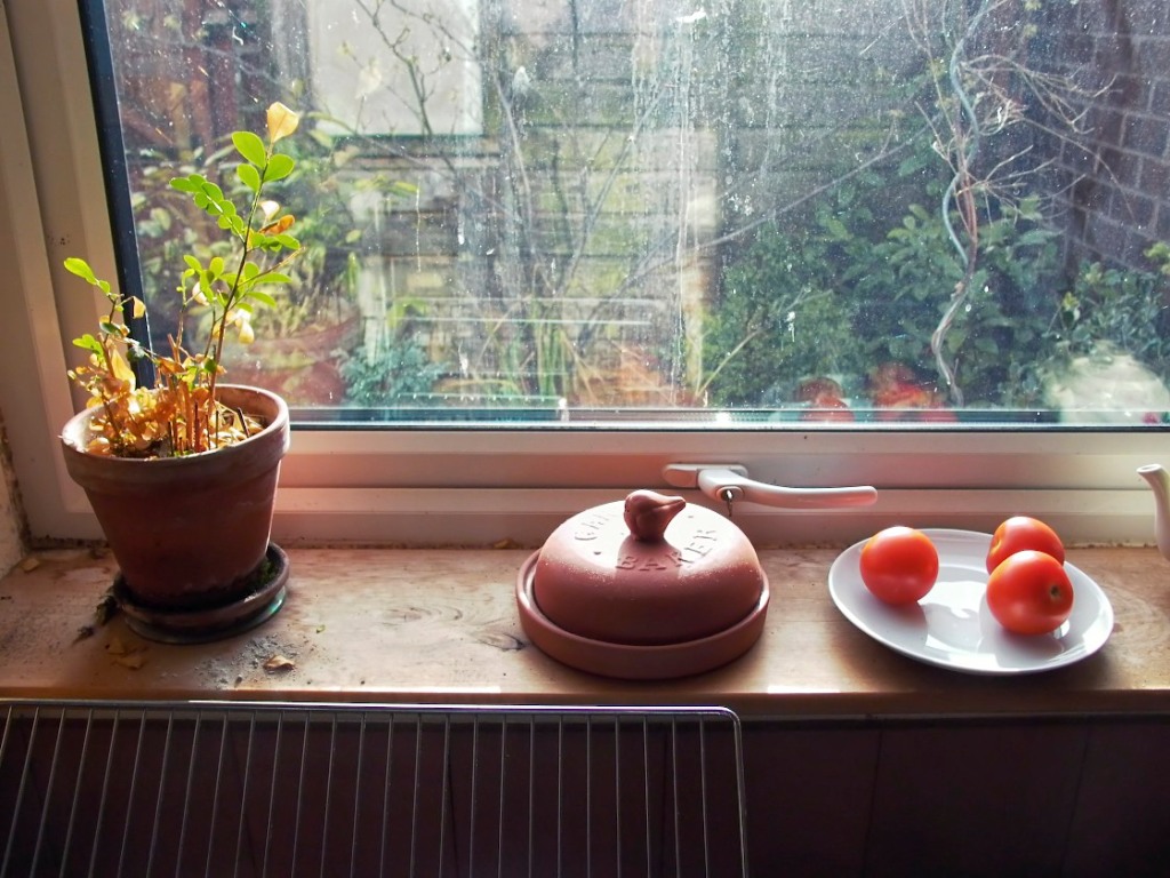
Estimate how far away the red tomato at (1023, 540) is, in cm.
93.6
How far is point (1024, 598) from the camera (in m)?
0.87
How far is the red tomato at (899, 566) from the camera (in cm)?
92.1
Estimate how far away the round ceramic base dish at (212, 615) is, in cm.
92.0
